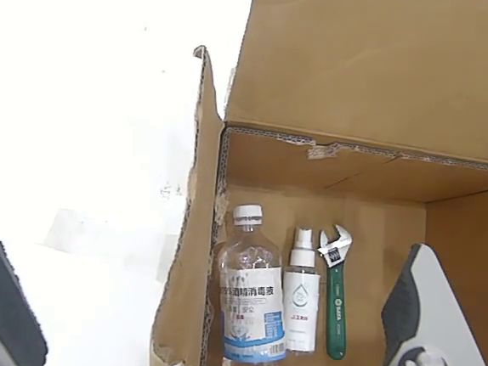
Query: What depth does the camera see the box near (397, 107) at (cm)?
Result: The camera is 30.1 centimetres from the box near (397, 107).
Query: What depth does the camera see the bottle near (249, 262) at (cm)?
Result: The camera is 40.2 centimetres from the bottle near (249, 262).
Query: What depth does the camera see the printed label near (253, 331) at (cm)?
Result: The camera is 39.0 centimetres from the printed label near (253, 331).
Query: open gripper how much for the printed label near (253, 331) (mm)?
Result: Close to 58 millimetres.
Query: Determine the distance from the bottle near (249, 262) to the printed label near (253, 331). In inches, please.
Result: They're about 2.6 inches apart.
